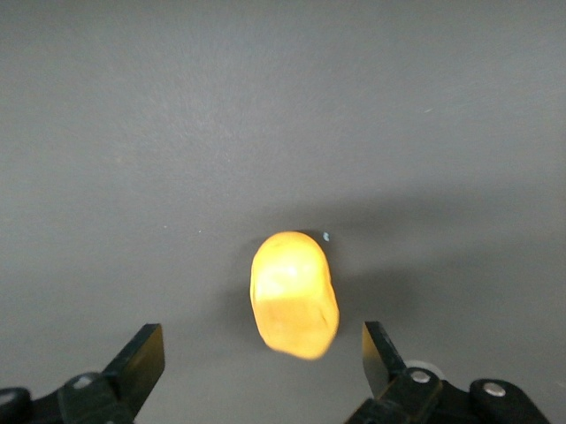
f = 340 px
Query: Report the depth value at the potato at (294, 294). I need it in centimetres.
Result: Roughly 22.1 cm.
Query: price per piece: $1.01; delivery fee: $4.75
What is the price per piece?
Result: $1.01 per piece
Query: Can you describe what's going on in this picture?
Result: A smooth, rounded yellow object sits on a plain grey surface, casting soft shadows. Two dark gripper fingers with visible screws reach in from the bottom corners, one on each side, and they aren't touching it.
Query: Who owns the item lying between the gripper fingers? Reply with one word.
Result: Unknown
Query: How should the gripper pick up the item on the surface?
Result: Gently, from both sides.
